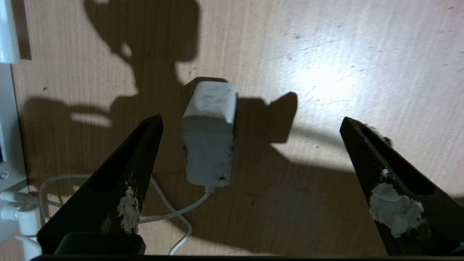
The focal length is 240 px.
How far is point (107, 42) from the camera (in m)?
0.184
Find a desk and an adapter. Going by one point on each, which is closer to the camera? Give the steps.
Desk: pixel (362, 54), depth ≈ 17.4 cm
Adapter: pixel (210, 134), depth ≈ 13.5 cm
Compare the depths: 13.5 < 17.4
Closer: adapter
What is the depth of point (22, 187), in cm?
22.2
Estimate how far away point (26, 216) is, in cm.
21.2
